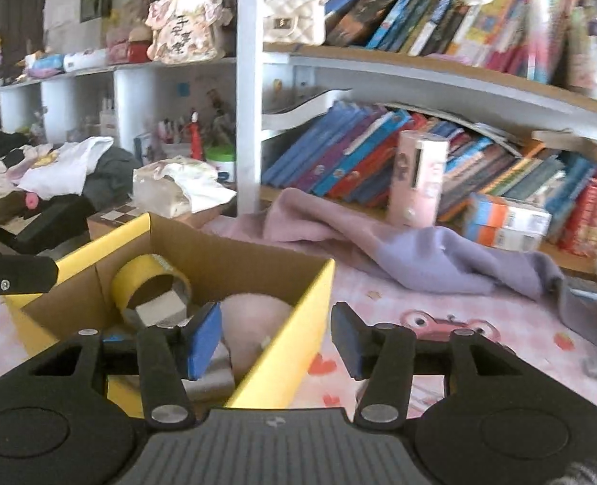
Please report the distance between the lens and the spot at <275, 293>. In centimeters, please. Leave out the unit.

36.6

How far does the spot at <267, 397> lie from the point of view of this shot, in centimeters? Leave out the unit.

24.3

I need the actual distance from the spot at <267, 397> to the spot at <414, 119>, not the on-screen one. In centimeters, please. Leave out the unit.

51.8

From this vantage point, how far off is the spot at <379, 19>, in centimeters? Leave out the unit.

52.6

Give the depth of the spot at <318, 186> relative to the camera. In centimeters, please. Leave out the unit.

68.5

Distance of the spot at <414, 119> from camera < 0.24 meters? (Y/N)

N

